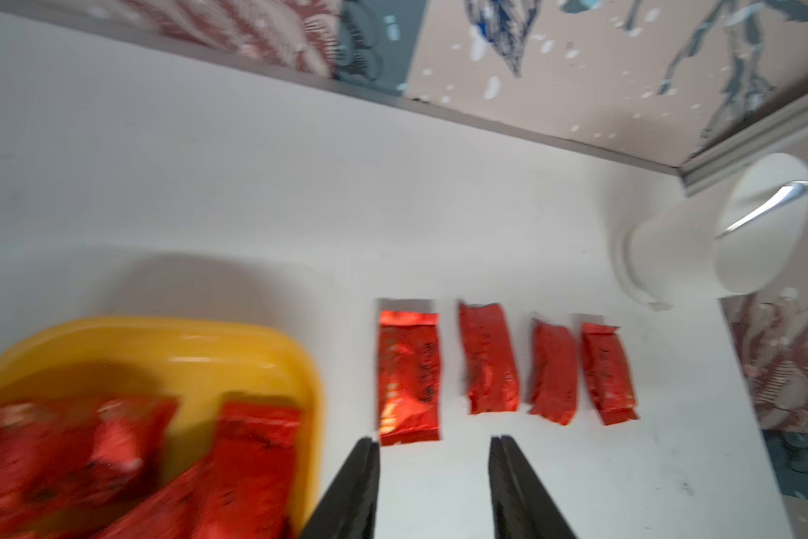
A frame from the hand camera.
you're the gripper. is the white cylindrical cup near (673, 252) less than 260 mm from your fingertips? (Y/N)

N.

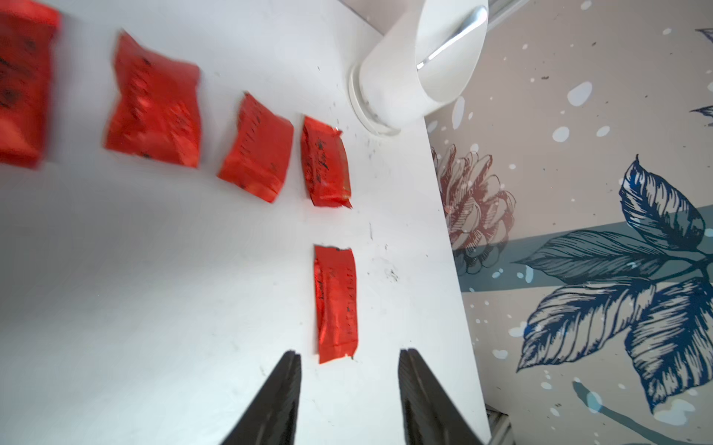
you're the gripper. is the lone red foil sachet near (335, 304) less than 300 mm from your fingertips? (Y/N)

Y.

